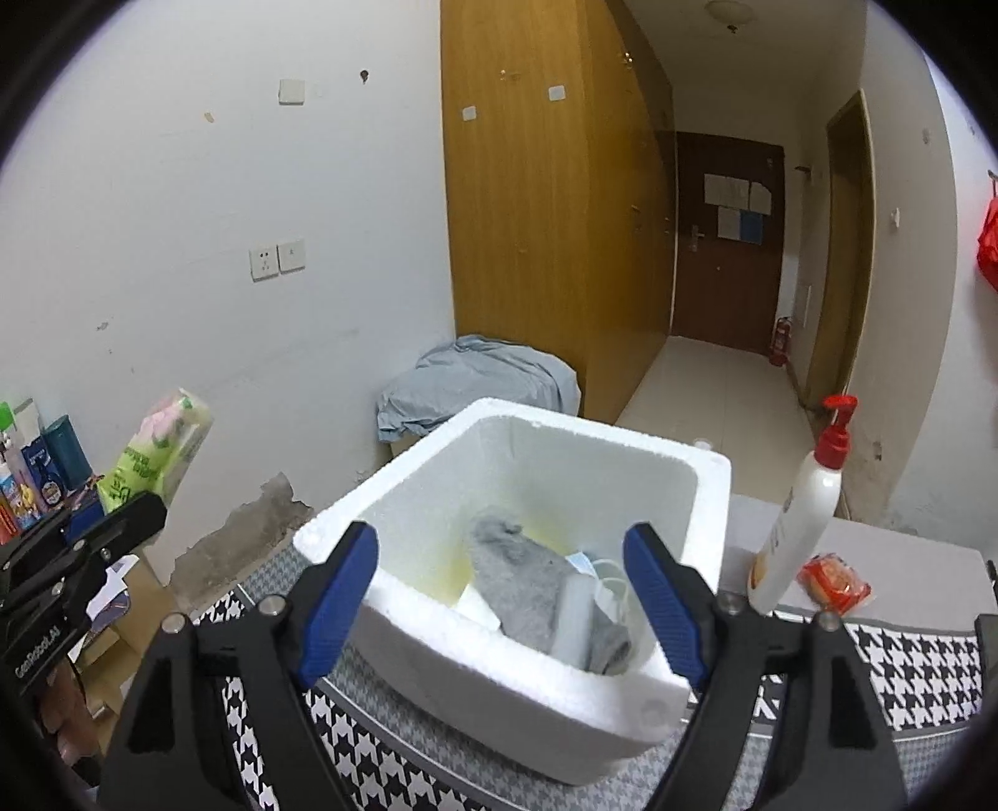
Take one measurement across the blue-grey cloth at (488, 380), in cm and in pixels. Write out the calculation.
Physical size ≈ 69.1 cm
Edges: (379, 396), (571, 368)
Size in the image = √((571 − 379)² + (396 − 368)²) = 194 px
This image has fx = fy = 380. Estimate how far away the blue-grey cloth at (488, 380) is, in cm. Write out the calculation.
Distance from the camera = focal length × physical size / size in the image = 380 × 69.1 / 194 = 135.4 cm
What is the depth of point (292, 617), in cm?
6.7
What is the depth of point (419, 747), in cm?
19.0
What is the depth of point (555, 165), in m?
1.074
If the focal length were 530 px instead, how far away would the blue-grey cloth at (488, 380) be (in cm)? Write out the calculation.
Distance from the camera = focal length × physical size / size in the image = 530 × 69.1 / 194 = 188.8 cm
